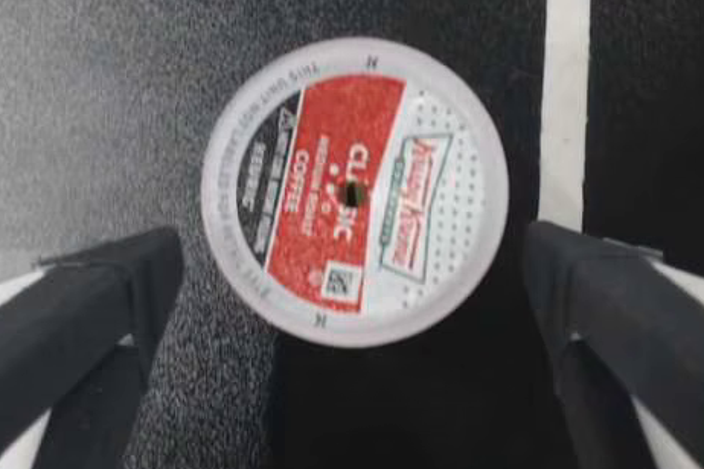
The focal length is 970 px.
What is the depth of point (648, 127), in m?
0.19
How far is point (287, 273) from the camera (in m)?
0.16
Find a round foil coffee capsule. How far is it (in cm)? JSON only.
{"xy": [355, 183], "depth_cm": 16.5}
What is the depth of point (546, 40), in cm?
19.5
